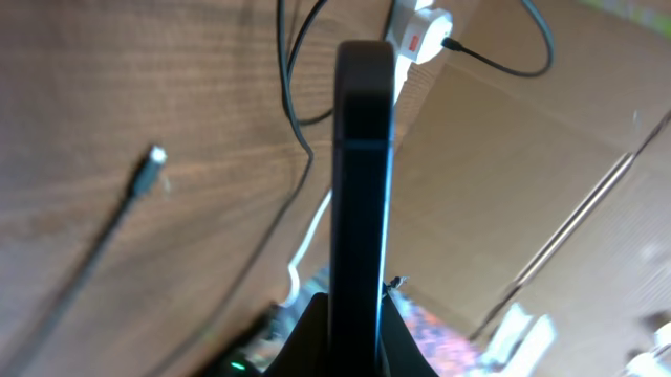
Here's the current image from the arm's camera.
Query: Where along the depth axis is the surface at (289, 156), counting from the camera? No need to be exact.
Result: 35 cm
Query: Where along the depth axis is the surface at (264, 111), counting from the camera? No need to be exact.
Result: 27 cm
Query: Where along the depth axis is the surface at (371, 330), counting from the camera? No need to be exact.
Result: 6 cm
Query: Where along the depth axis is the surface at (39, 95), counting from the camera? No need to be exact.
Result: 13 cm
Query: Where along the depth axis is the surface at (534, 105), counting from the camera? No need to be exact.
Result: 76 cm
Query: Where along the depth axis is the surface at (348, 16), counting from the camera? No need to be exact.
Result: 30 cm
